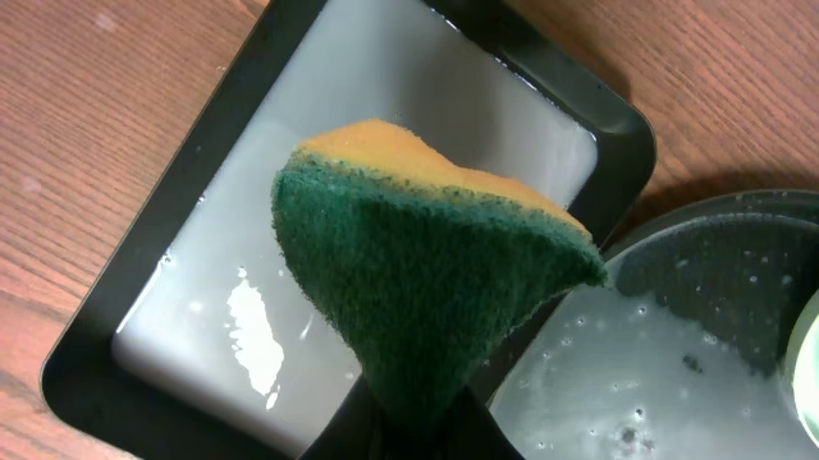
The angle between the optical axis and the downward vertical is 11 deg.
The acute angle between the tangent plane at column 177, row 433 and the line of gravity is 5 deg.
